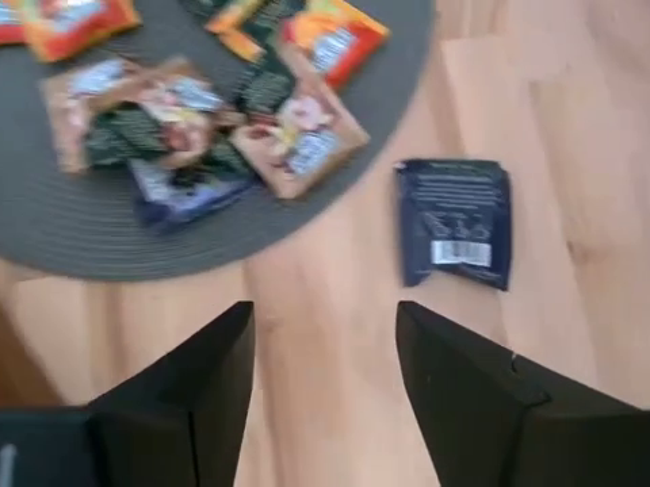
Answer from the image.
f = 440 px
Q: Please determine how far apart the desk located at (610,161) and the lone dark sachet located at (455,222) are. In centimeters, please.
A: 10.7 cm
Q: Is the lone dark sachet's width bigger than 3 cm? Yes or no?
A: yes
